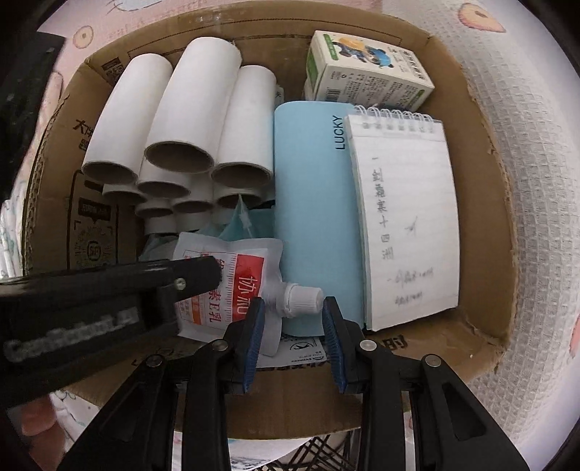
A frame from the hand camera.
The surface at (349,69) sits 12.1 cm from the camera.
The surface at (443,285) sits 13.3 cm from the camera.
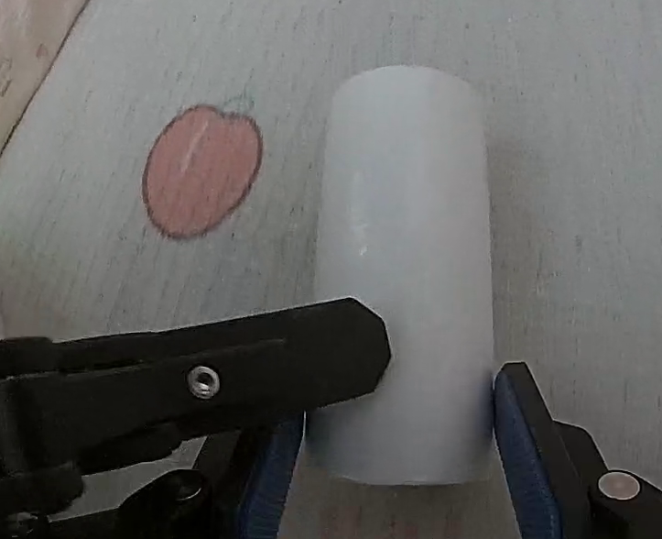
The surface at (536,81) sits 17.9 cm from the camera.
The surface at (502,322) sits 16.0 cm from the camera.
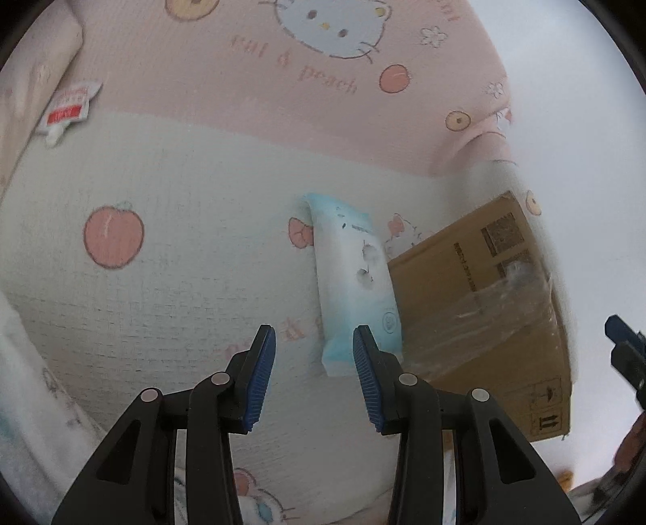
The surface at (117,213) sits 15.5 cm from the camera.
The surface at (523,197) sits 35.6 cm from the camera.
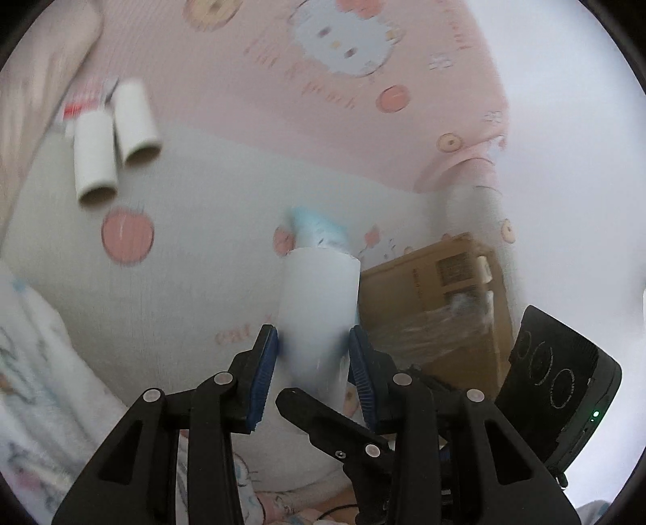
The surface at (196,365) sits 18.7 cm from the camera.
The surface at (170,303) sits 18.8 cm from the camera.
